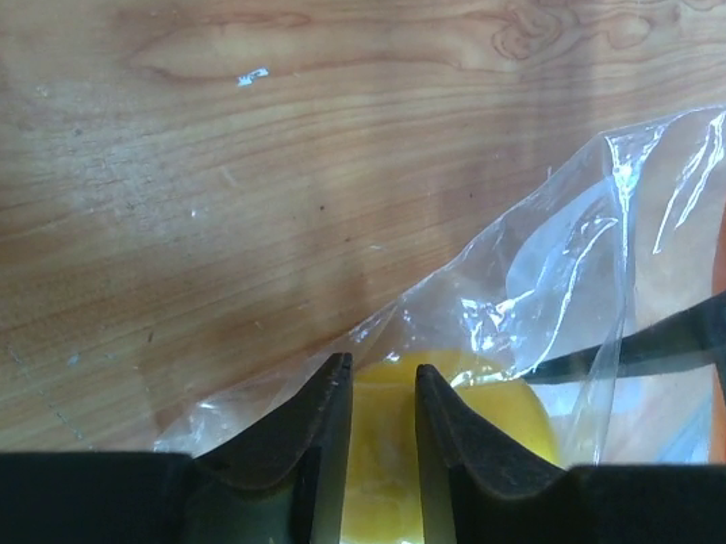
Query: What's the z-distance of the glossy yellow plastic fruit from the camera? Reply in plain English.
Result: About 132 millimeters from the camera.
